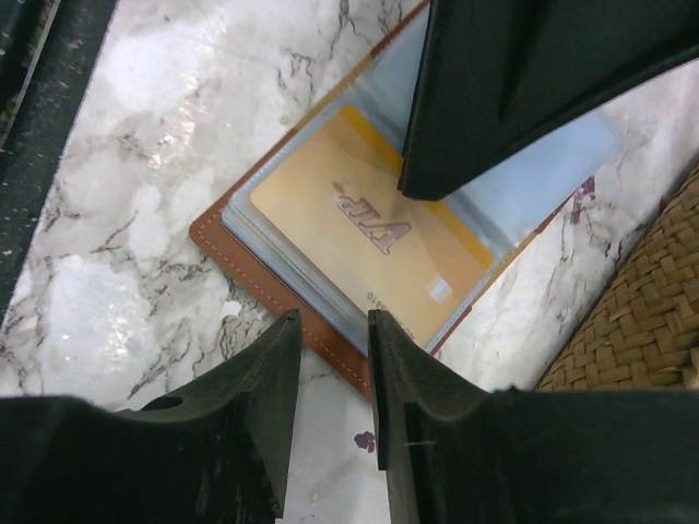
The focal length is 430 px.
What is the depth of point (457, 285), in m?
0.17
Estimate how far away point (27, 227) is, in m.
0.15
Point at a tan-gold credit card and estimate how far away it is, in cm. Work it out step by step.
Pixel: (399, 253)
Edge pixels: (297, 150), (455, 308)
Apparent size = √((455 − 297)² + (308 − 150)²) = 223 px
Actual size ≈ 8.5 cm
Depth = focal length × actual size ÷ apparent size = 430 × 8.5 ÷ 223 = 16.4 cm
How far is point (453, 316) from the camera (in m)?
0.17
